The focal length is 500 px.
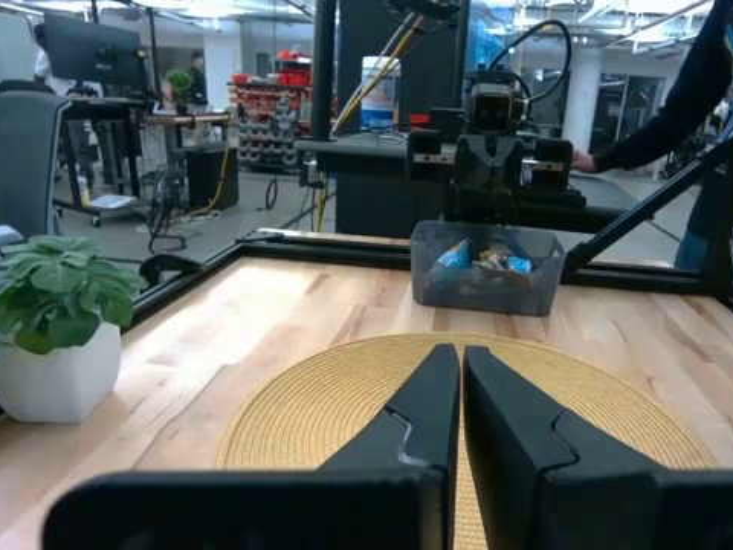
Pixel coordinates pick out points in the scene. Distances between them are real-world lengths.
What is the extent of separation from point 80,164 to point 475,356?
4542 millimetres

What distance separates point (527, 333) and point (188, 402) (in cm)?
37.3

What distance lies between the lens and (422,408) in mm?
74

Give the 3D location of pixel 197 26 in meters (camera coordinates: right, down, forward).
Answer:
(-1.428, -2.118, 4.373)

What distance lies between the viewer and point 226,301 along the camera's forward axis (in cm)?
64.7

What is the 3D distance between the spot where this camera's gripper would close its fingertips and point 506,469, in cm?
3.9

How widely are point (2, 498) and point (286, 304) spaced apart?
340 mm

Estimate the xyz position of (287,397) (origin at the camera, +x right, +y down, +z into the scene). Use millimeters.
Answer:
(-71, 113, 462)

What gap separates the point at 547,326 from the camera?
0.592m

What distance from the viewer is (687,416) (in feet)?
1.404

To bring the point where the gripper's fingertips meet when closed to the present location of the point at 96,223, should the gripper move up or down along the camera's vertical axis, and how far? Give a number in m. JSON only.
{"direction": "up", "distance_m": 0.362}

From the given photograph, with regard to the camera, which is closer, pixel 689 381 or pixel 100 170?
pixel 689 381

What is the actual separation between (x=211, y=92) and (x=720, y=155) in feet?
15.143

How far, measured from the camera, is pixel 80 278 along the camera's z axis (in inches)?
15.29

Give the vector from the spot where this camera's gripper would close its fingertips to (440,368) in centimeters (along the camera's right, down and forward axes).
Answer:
(-0.7, -0.3, -1.7)

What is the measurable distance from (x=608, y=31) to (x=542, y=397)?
442.0 centimetres

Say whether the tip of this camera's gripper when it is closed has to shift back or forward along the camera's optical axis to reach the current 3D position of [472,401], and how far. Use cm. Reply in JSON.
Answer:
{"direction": "back", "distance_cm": 2.1}

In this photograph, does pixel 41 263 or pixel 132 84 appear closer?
pixel 41 263

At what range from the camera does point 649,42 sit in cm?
361.6

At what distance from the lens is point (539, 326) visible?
0.592m

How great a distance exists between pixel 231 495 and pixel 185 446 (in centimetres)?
40.5

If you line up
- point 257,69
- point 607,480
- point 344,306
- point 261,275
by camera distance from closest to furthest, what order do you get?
point 607,480, point 344,306, point 261,275, point 257,69

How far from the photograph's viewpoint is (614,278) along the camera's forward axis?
72.3 cm

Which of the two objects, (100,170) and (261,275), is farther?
(100,170)

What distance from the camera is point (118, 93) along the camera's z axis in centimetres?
390.7

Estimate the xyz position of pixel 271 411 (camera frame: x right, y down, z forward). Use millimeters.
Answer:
(-83, 120, 442)

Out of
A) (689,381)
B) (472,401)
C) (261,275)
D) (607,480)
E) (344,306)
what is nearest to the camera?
(607,480)
